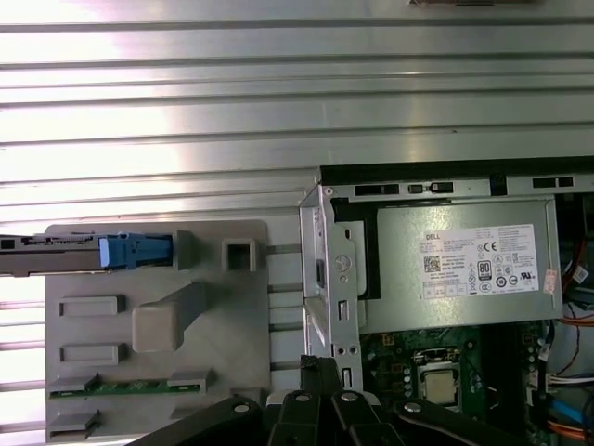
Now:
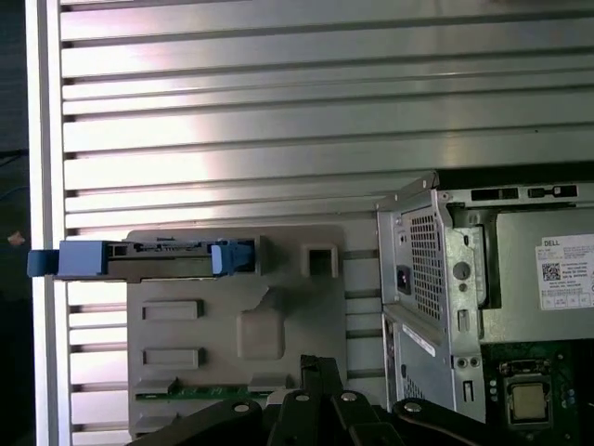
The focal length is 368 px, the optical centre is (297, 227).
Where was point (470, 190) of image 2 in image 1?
[353, 186]
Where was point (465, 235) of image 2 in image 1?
[346, 229]
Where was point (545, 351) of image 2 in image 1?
[455, 340]
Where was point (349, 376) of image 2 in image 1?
[272, 368]
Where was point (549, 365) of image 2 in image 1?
[459, 353]
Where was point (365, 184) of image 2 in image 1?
[289, 180]
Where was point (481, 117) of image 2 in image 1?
[402, 117]
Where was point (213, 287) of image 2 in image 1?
[135, 282]
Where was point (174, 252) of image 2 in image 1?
[65, 245]
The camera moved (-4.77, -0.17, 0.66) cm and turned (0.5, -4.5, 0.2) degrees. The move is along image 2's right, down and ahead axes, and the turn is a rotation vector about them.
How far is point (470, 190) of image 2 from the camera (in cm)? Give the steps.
Match in image 1: (353, 186)
Lens distortion: small
Without the rotation = (353, 186) rotated by (-0.5, 4.5, -0.2) degrees = (383, 188)
Disparity in x = 383 − 470 = -87 px
Pixels from centre = 383 − 297 = 86 px
Depth = (focal length × move right − pixels from centre × move ahead) ÷ disparity = (368 × (-4.77) − 86 × 0.66) ÷ (-87) = (-1755.36 − 56.76) ÷ (-87) = -1812.12 ÷ (-87) = 20.8 cm
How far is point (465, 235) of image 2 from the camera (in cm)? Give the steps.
Match in image 1: (346, 229)
Lens distortion: small
Without the rotation = (346, 229) rotated by (-0.5, 4.5, -0.2) degrees = (376, 232)
Disparity in x = 376 − 465 = -89 px
Pixels from centre = 376 − 297 = 79 px
Depth = (focal length × move right − pixels from centre × move ahead) ÷ disparity = (368 × (-4.77) − 79 × 0.66) ÷ (-89) = (-1755.36 − 52.14) ÷ (-89) = -1807.5 ÷ (-89) = 20.3 cm
